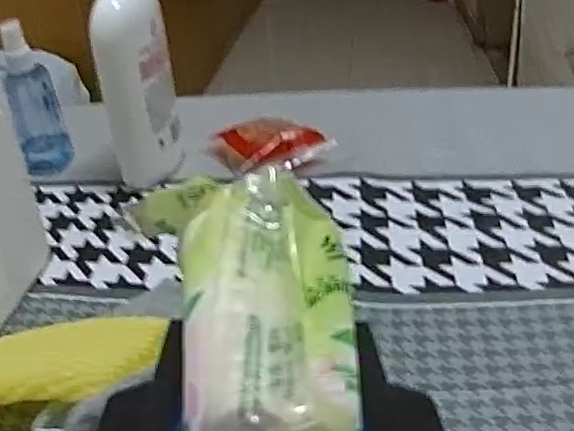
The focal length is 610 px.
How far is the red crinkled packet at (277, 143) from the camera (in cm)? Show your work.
Physical size ≈ 8.9 cm
Endpoints: (212, 150), (327, 139)
Apparent size = √((327 − 212)² + (150 − 139)²) = 116 px
Depth = focal length × physical size / apparent size = 610 × 8.9 / 116 = 46.8 cm
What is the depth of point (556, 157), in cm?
42.6
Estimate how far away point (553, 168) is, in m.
0.415
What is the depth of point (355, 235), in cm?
37.0
